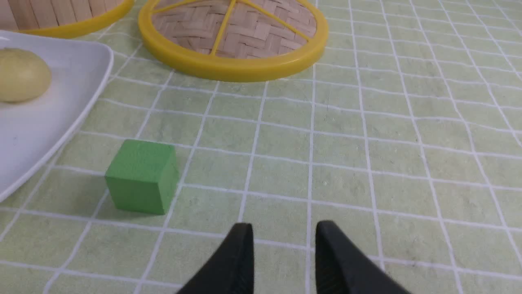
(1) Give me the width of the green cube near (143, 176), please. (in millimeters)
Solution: 50 mm.
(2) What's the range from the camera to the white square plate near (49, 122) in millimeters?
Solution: 302 mm.
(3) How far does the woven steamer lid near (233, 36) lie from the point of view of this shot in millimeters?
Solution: 389 mm.
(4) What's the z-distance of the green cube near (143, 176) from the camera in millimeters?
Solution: 230 mm.
